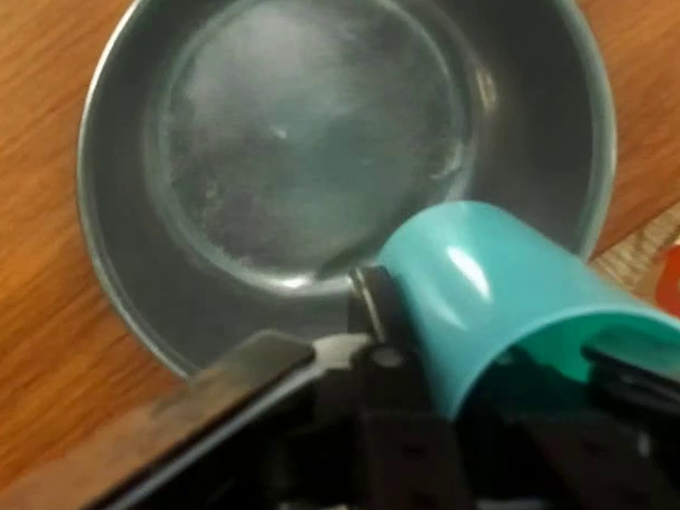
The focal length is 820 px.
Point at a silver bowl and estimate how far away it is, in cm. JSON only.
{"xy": [351, 78], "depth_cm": 22.4}
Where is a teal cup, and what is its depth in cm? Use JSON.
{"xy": [504, 293], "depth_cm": 13.6}
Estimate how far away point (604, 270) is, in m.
0.257
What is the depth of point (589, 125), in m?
0.184
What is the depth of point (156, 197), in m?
0.226
